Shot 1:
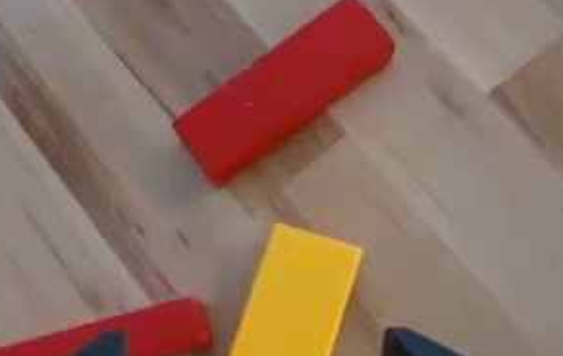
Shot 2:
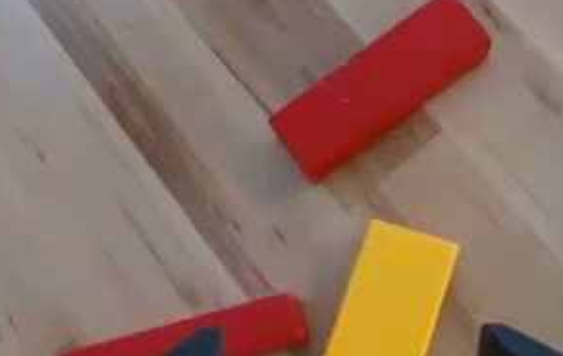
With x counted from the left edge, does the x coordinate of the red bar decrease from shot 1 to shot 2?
no
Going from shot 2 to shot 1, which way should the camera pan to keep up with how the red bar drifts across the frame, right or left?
left
